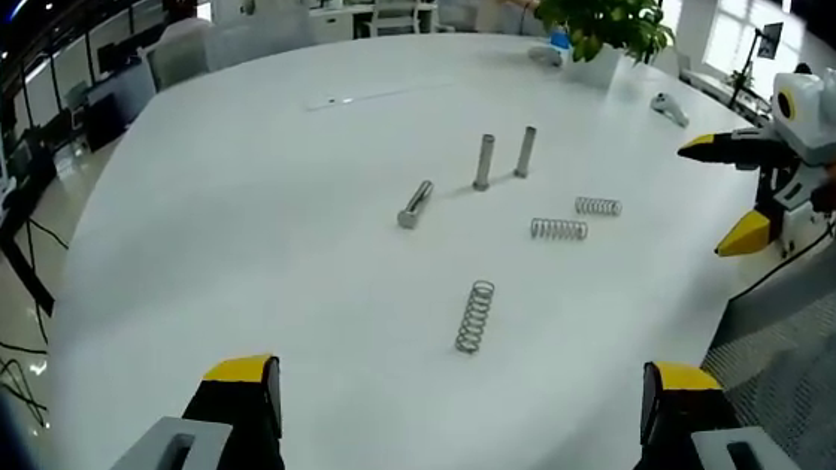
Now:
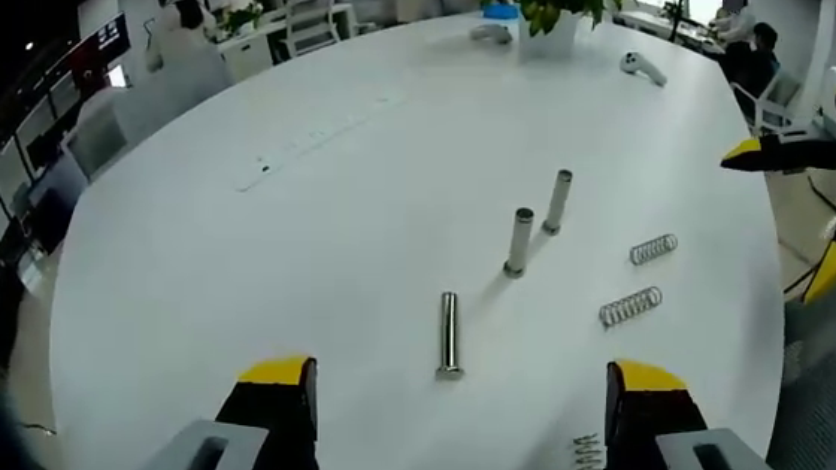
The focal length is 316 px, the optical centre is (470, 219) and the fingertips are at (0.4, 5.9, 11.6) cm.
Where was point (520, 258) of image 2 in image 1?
[484, 173]
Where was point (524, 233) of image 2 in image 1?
[488, 152]
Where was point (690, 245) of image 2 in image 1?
[636, 218]
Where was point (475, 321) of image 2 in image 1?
[439, 202]
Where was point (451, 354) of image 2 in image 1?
[414, 211]
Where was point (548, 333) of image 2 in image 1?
[487, 224]
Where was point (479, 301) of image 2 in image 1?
[448, 194]
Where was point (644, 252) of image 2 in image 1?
[589, 205]
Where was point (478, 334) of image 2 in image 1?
[438, 210]
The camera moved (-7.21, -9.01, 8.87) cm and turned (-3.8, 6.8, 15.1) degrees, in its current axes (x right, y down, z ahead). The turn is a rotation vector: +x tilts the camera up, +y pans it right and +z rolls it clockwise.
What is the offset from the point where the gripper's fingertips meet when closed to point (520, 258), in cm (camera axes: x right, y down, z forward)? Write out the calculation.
Same point in image 1: (484, 173)
Lens distortion: small
Corrected for the turn = (484, 173) rotated by (3.8, -6.8, -15.1) degrees = (431, 154)
Disparity in y = 154 - 258 = -104 px
Pixels from centre = 154 - 219 = -65 px
Depth = (focal length * move down - pixels from centre * move ahead) / disparity = (316 * (-9.01) - (-65) * 8.87) / (-104) = (-2847.16 - (-576.55)) / (-104) = -2270.61 / (-104) = 21.8 cm
Right of the camera = (x - centre x) * depth / focal length = (520 - 470) * 21.8 / 316 = 3.4 cm
Down from the camera = (y - centre y) * depth / focal length = (258 - 219) * 21.8 / 316 = 2.7 cm
Offset = (right, down, depth) - fingertips = (3.4, 2.7, 21.8) - (0.4, 5.9, 11.6) = (3.0, -3.2, 10.2) cm
Between the fingers? no
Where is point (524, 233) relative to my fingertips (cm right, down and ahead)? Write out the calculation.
Same point in image 1: (488, 152)
Lens distortion: small
Corrected for the turn = (488, 152) rotated by (3.8, -6.8, -15.1) degrees = (430, 132)
Disparity in y = 132 - 233 = -101 px
Pixels from centre = 132 - 219 = -87 px
Depth = (focal length * move down - pixels from centre * move ahead) / disparity = (316 * (-9.01) - (-87) * 8.87) / (-101) = (-2847.16 - (-771.69)) / (-101) = -2075.47 / (-101) = 20.5 cm
Right of the camera = (x - centre x) * depth / focal length = (524 - 470) * 20.5 / 316 = 3.5 cm
Down from the camera = (y - centre y) * depth / focal length = (233 - 219) * 20.5 / 316 = 0.9 cm
Offset = (right, down, depth) - fingertips = (3.5, 0.9, 20.5) - (0.4, 5.9, 11.6) = (3.1, -5.0, 8.9) cm
Between the fingers? no
